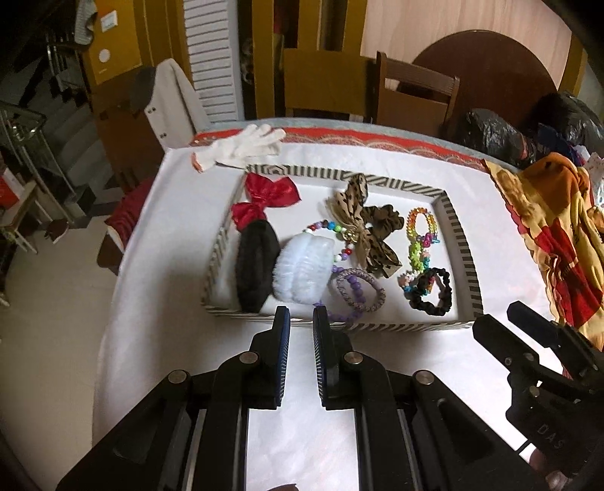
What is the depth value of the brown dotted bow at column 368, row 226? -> ~32.1 centimetres
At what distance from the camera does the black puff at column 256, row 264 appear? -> ~24.0 centimetres
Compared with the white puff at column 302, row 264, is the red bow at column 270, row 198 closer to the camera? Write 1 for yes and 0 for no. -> 0
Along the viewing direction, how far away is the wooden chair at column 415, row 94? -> ~73.4 centimetres
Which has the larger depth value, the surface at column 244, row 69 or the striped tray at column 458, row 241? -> the surface at column 244, row 69
